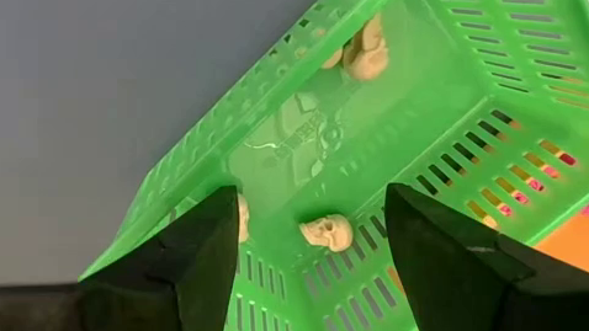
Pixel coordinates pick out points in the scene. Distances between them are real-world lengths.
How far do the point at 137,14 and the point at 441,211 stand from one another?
0.351ft

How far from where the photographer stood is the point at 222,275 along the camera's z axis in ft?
0.283

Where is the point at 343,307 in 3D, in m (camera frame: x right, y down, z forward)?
(0.020, 0.060, 0.175)

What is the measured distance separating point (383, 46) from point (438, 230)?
0.255ft

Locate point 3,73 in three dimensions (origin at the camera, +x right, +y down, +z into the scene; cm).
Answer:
(-9.4, -3.0, 12.3)

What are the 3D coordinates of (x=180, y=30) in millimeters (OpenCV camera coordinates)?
(-38, -45, 131)

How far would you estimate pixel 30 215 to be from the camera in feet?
0.492

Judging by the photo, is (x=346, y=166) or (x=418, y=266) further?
(x=346, y=166)

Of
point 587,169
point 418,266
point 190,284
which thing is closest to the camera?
point 190,284

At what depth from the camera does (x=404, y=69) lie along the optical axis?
0.159 m

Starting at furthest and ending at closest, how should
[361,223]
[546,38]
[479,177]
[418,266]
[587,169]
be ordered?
[361,223], [479,177], [587,169], [546,38], [418,266]

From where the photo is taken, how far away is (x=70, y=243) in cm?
16.0

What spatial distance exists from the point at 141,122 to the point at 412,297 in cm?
10.6

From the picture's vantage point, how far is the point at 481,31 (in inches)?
5.55

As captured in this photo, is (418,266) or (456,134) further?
(456,134)

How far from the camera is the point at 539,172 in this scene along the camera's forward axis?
5.98 inches

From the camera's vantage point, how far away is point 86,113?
0.446 ft

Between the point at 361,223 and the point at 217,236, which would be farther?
the point at 361,223

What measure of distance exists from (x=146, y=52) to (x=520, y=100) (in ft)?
0.471

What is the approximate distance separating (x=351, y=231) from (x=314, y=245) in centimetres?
2.0

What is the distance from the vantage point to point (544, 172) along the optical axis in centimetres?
15.1

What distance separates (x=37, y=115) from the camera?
5.19 inches

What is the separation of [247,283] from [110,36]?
4.17 inches
